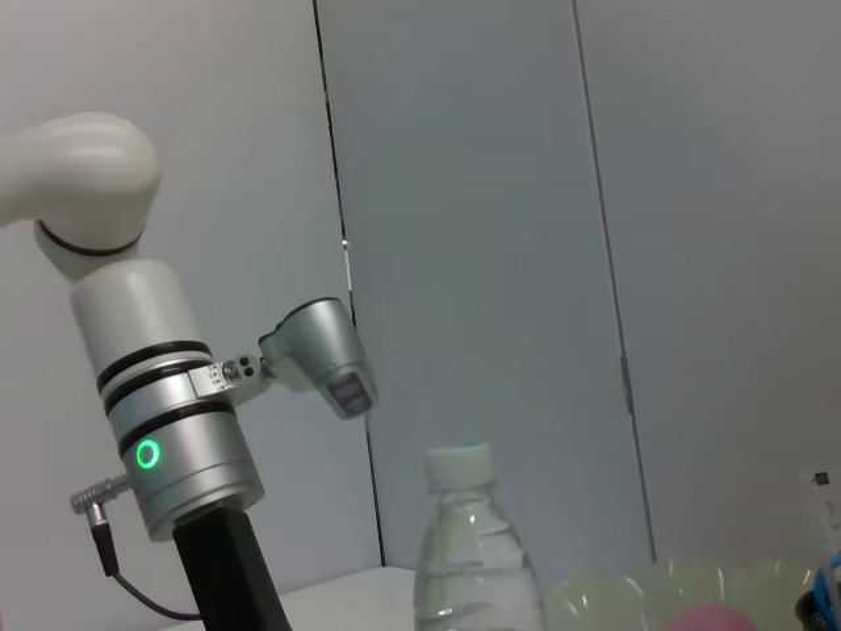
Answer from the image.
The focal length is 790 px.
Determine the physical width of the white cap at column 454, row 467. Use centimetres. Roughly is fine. Approx. 2 cm.
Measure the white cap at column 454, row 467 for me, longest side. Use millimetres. Approx. 30 mm.
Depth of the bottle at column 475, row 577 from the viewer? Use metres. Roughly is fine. Approx. 0.35 m.
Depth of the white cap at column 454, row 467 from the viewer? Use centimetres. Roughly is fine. Approx. 36 cm.
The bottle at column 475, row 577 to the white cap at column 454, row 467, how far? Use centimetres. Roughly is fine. Approx. 5 cm.
